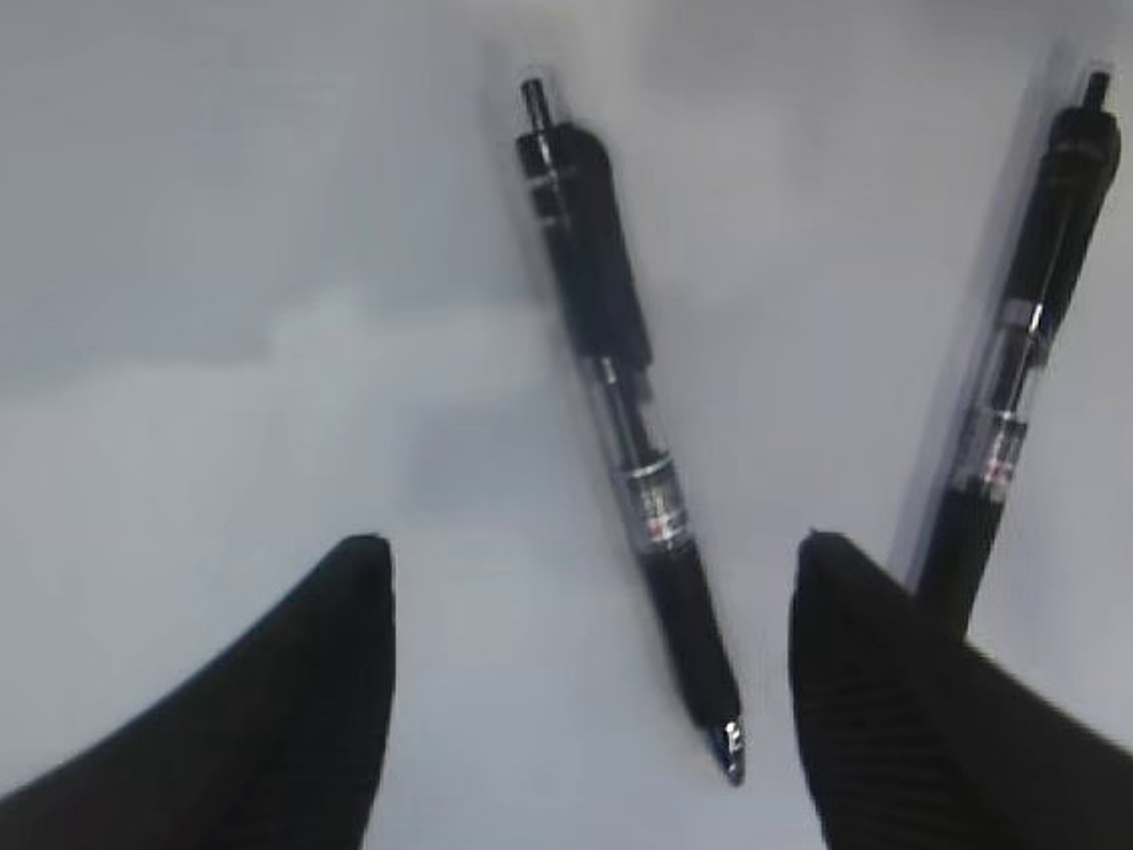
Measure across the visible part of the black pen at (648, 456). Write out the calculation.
Real size ~ 14.5 cm
Opposite edges: (544, 88), (741, 782)
Size in pixels = sqrt((741 - 544)**2 + (782 - 88)**2) = 721 px
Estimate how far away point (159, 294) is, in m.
0.167
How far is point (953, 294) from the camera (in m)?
0.213
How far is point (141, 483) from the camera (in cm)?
17.0
